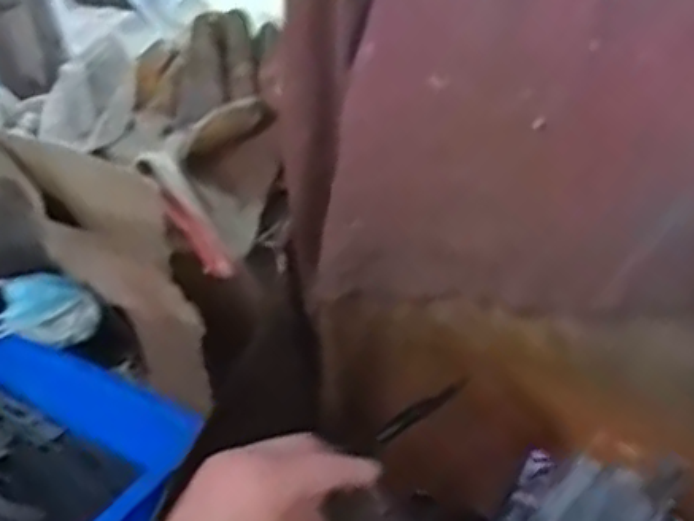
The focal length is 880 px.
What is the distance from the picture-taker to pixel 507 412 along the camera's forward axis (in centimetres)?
56.2

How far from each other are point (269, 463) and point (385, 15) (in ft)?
0.814

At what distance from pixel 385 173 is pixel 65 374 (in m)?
0.356

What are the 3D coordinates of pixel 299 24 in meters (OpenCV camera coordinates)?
(-0.029, -0.144, 0.537)

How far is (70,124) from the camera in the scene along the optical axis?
607 mm

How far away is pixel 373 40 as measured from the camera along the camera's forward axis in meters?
0.488

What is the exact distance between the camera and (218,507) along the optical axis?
1.333ft

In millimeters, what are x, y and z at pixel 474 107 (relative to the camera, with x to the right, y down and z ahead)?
(68, -82, 470)

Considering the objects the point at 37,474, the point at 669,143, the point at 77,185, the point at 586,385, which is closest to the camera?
the point at 669,143

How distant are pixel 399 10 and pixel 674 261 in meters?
0.196

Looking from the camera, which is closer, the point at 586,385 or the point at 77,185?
the point at 586,385

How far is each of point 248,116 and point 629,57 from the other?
0.259 m

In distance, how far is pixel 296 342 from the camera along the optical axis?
24.45 inches

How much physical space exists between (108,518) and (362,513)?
0.688ft

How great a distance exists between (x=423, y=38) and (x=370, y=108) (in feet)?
0.155

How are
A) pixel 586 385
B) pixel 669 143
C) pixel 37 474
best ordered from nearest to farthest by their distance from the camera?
pixel 669 143
pixel 586 385
pixel 37 474

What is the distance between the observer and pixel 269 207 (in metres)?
0.599

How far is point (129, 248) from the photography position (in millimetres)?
566

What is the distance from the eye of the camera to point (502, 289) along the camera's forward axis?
1.541ft

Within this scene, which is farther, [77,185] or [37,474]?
[37,474]

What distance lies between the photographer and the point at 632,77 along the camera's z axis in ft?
1.437

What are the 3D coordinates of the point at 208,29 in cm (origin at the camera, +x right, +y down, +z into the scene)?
(-9.9, -16.6, 63.0)

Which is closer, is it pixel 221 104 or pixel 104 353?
pixel 221 104
